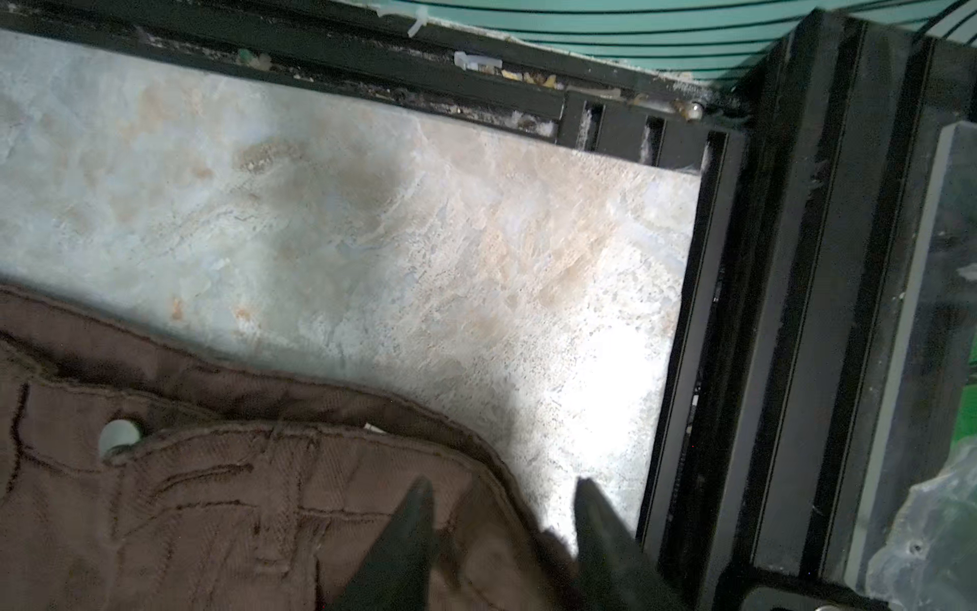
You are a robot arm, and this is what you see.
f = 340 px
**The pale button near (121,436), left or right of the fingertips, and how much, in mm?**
About 138 mm left, I think.

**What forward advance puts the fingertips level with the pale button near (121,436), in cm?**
About 3.1 cm along the axis.

